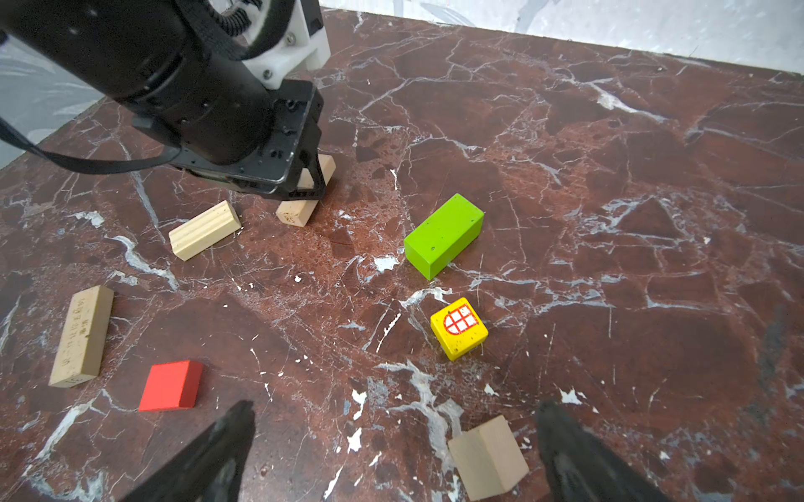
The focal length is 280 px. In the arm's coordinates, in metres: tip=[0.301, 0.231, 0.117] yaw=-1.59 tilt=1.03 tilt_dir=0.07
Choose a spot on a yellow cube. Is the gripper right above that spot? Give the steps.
Yellow cube: at (456, 323)
Going straight down, the gripper lands at: (410, 427)
Offset right in the image ≈ 0.035 m
Offset up in the image ≈ 0.058 m
Image right, in the arm's axes = (cos(yaw), sin(yaw)) = (cos(-1.59), sin(-1.59)) = (-0.019, -1.000)
Image up, in the arm's axes = (-sin(yaw), cos(yaw)) = (1.000, -0.019)
Move = offset right * image right + offset up * image up = 0.035 * (-0.019, -1.000) + 0.058 * (1.000, -0.019) = (0.057, -0.036) m
Target = tip + move = (0.301, 0.231) + (0.057, -0.036) = (0.358, 0.195) m
Distance to move = sqrt(0.057^2 + (-0.036)^2) = 0.067 m
Lined up (within 0.02 m)? 0.067 >= 0.02, so no
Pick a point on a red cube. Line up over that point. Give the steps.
Red cube: at (174, 379)
Going straight down, the gripper lands at: (410, 427)
Offset right in the image ≈ -0.170 m
Offset up in the image ≈ 0.030 m
Image right, in the arm's axes = (cos(yaw), sin(yaw)) = (cos(-1.59), sin(-1.59)) = (-0.019, -1.000)
Image up, in the arm's axes = (-sin(yaw), cos(yaw)) = (1.000, -0.019)
Move = offset right * image right + offset up * image up = -0.170 * (-0.019, -1.000) + 0.030 * (1.000, -0.019) = (0.033, 0.169) m
Target = tip + move = (0.301, 0.231) + (0.033, 0.169) = (0.334, 0.400) m
Distance to move = sqrt(0.033^2 + 0.169^2) = 0.172 m
Lined up already (within 0.02 m)? 0.172 >= 0.02, so no
